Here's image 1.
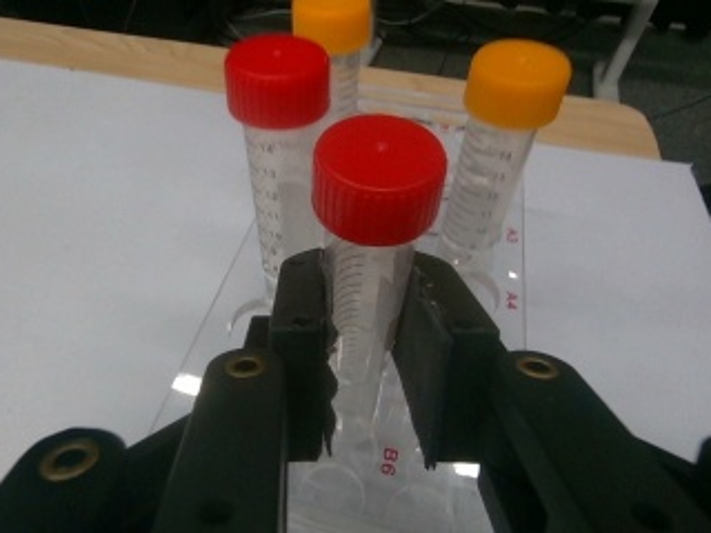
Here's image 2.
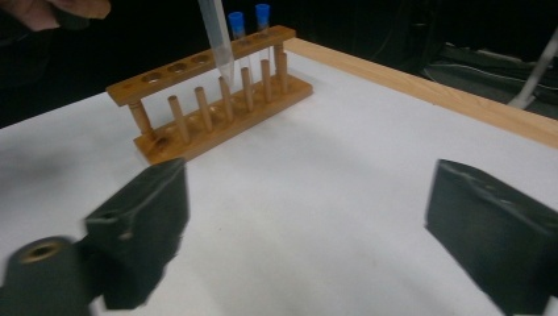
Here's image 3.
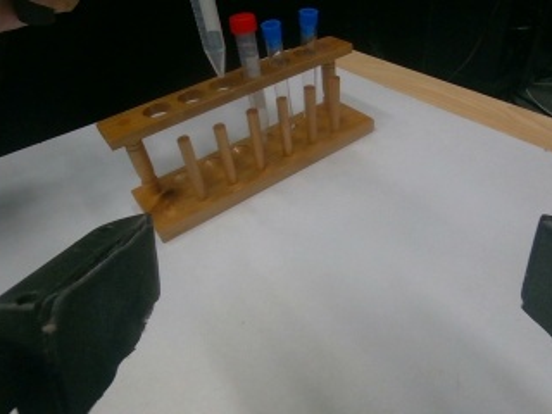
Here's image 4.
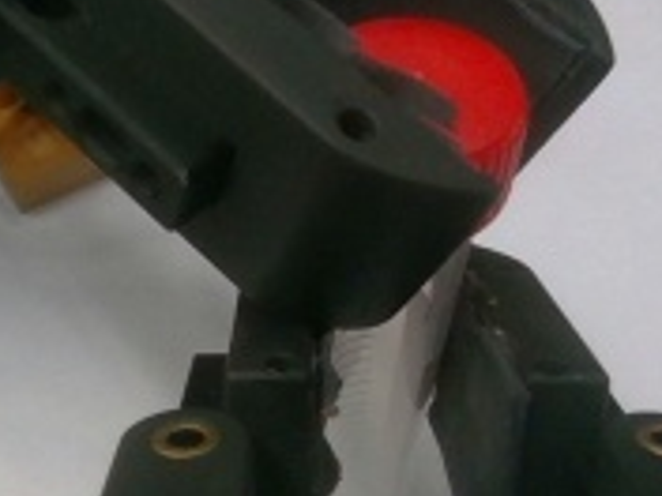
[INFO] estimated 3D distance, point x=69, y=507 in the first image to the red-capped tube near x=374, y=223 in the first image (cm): 4.6
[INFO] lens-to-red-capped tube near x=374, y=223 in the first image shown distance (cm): 6.1
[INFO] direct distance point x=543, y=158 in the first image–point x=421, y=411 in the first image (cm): 23.8
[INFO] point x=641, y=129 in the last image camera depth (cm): 33.3
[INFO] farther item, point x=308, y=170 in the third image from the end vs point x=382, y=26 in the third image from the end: point x=382, y=26 in the third image from the end
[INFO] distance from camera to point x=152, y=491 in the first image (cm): 6.1
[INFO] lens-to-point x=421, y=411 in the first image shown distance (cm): 8.4
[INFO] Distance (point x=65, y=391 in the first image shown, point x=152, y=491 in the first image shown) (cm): 14.3
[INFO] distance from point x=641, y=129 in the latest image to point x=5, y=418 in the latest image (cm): 25.9
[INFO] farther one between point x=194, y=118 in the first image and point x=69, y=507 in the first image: point x=194, y=118 in the first image
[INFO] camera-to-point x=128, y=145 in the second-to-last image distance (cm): 29.8
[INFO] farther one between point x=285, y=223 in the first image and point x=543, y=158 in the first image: point x=543, y=158 in the first image
